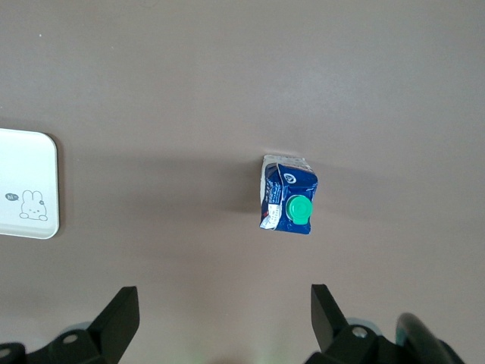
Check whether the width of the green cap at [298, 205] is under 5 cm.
Yes.

